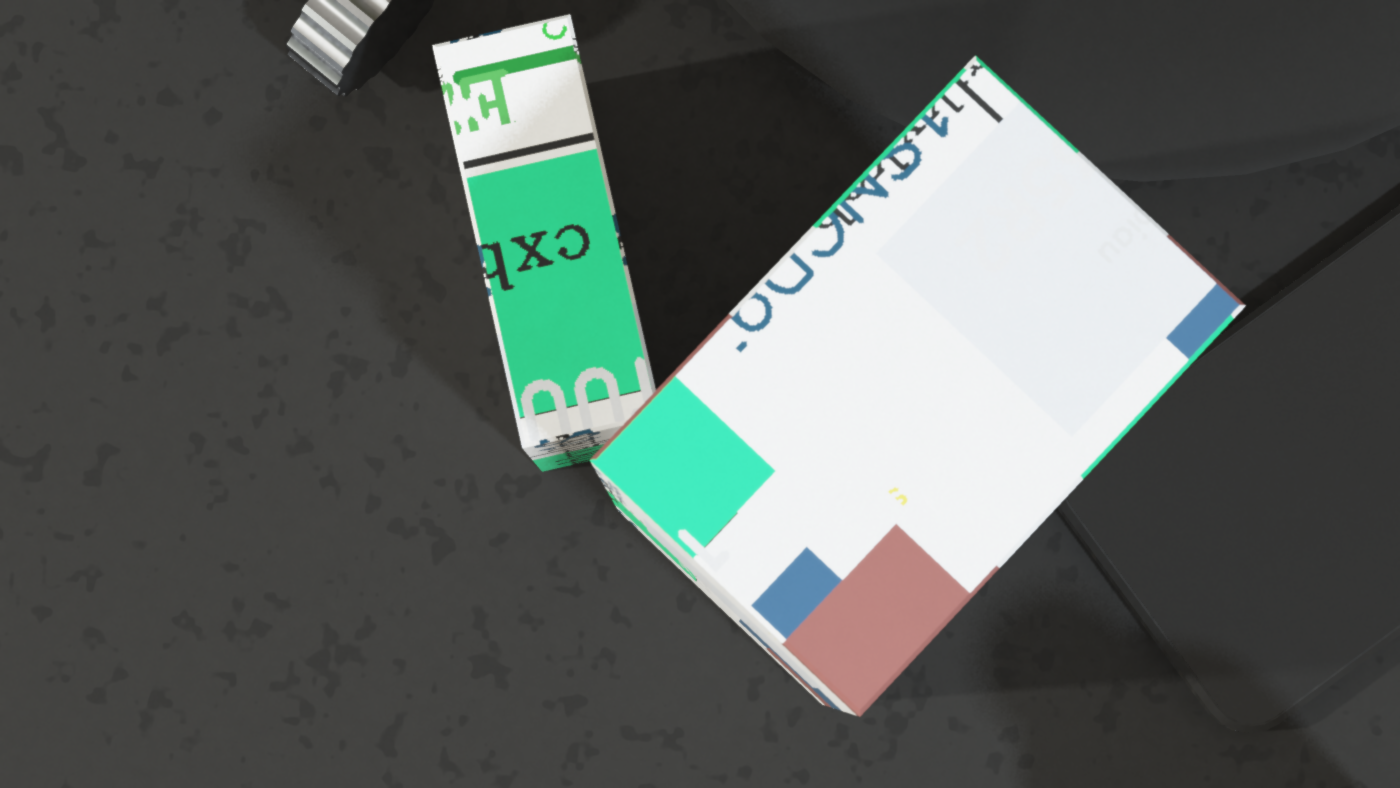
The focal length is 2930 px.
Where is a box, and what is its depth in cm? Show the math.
Location: (912, 390)
Edge pixels: (777, 264), (1046, 516)
Apparent span = √((1046 - 777)² + (516 - 264)²) = 369 px
Real span ≈ 6.2 cm
Distance from the camera = focal length · real span / apparent span = 2930 · 6.2 / 369 = 49.2 cm
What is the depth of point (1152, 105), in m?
0.645
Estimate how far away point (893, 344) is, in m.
0.492
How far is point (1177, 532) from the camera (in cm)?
64.3
